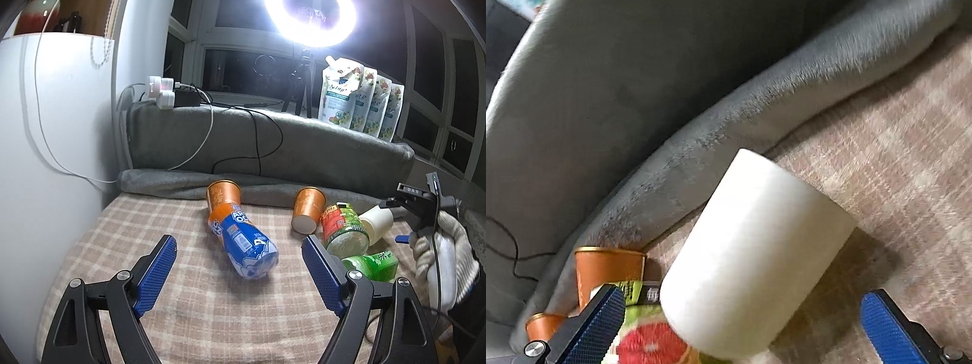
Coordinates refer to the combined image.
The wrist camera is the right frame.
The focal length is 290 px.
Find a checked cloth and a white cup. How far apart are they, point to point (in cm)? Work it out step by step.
Checked cloth: at (950, 212), depth: about 12.7 cm
White cup: at (751, 258), depth: about 12.2 cm
Difference in the image plane: about 11.1 cm
Depth difference = 12.7 - 12.2 = 0.5 cm
Total distance = sqrt(difference in the image plane^2 + depth difference^2) = sqrt(11.1^2 + 0.5^2) = 11.1 cm
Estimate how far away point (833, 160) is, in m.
0.18
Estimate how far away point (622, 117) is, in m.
0.21
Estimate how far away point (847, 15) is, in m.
0.17
